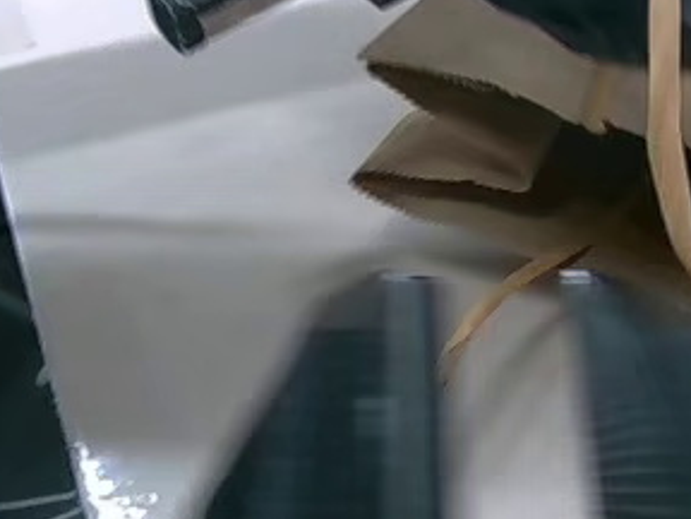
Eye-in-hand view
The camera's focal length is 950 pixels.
deeper object, the spot at pixel 430,390 vs the spot at pixel 605,260: The spot at pixel 605,260
the spot at pixel 68,106 range from camera: 13.7 inches
the spot at pixel 113,472 depth: 9.0 inches
distance from camera to the spot at pixel 493,198: 9.9 inches
